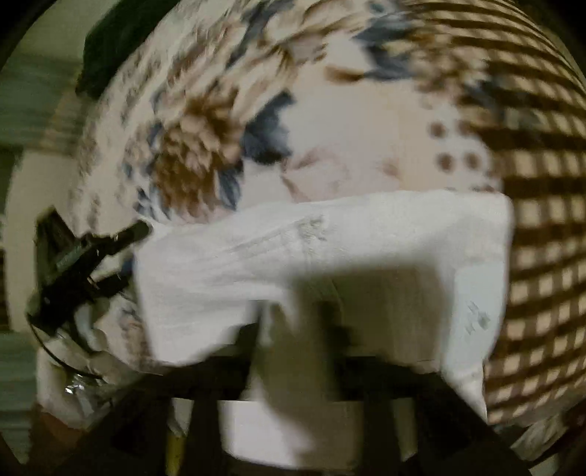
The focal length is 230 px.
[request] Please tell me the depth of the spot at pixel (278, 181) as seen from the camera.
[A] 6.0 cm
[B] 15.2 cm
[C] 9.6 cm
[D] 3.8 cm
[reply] B
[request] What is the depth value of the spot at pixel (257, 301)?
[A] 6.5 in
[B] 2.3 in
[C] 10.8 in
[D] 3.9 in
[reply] A
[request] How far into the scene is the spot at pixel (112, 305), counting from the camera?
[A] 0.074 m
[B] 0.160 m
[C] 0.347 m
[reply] C
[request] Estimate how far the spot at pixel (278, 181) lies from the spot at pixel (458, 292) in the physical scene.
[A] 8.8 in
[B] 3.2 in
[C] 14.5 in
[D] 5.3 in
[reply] D
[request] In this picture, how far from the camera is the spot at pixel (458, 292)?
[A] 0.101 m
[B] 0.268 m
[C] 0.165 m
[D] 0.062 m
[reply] A
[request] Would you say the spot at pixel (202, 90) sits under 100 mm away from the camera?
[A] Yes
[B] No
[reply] B
